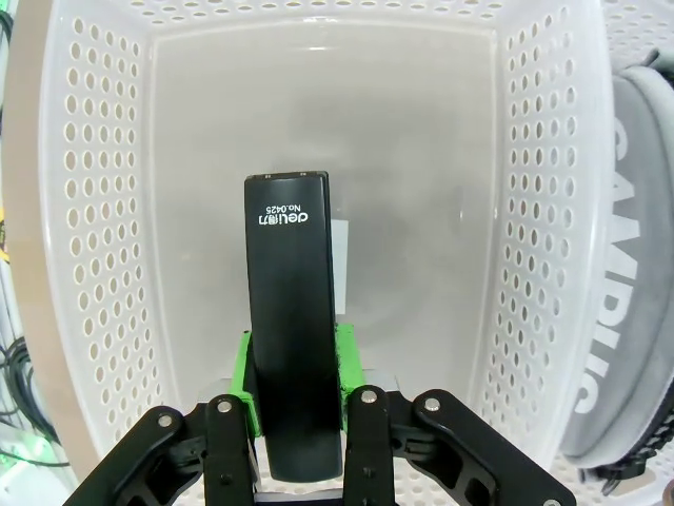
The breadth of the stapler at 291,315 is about 0.028m.
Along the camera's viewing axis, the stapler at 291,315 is 0.125m out.
